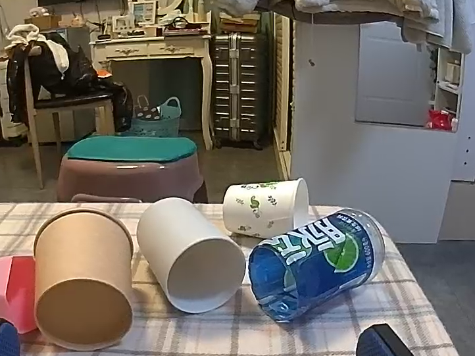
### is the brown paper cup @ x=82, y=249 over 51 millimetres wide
Yes

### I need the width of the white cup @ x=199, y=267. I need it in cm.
6.2 centimetres

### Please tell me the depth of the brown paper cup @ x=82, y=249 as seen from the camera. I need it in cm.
29.1 centimetres

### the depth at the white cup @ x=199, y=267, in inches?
12.7 inches

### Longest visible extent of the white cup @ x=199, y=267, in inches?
4.4 inches

